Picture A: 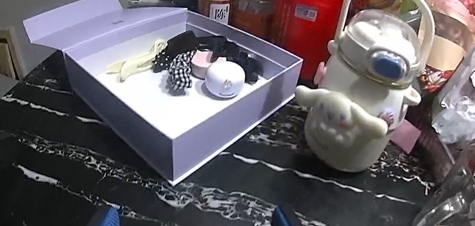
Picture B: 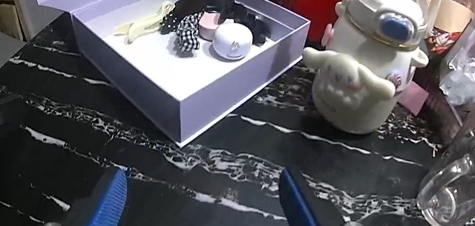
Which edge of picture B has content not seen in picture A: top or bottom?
bottom

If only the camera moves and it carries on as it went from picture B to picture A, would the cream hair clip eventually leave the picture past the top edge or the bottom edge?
the bottom edge

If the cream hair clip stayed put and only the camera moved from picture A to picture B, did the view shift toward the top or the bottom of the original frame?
the bottom

